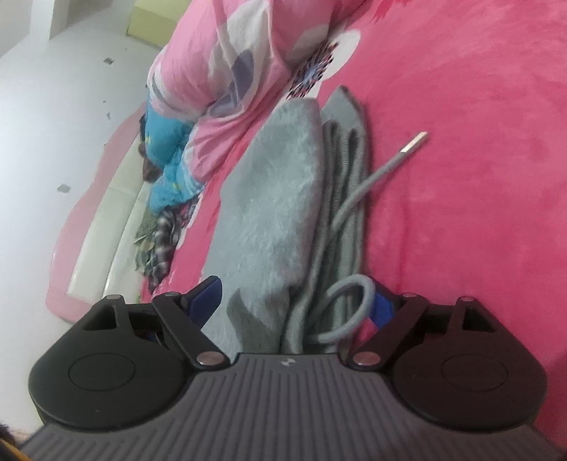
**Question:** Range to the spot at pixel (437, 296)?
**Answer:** 9.9 centimeters

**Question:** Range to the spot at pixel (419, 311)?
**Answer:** 7.6 centimeters

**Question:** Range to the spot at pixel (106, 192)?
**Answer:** 122.3 centimeters

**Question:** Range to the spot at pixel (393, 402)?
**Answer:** 4.2 centimeters

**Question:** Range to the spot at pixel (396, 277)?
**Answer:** 12.4 centimeters

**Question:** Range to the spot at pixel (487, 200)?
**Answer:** 9.4 centimeters

